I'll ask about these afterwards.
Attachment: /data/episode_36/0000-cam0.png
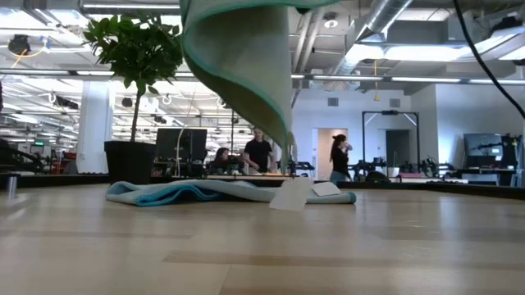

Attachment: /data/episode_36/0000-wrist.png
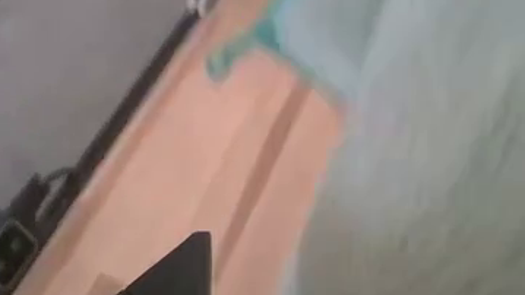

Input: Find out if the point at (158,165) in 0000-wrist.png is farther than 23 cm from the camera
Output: yes
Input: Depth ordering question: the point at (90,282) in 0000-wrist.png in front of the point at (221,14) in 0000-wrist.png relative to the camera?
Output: yes
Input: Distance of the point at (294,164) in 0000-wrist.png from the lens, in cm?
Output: approximately 39.9 cm
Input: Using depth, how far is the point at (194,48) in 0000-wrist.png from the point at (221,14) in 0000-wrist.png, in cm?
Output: approximately 5.9 cm
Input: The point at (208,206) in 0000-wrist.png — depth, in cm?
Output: approximately 37.9 cm
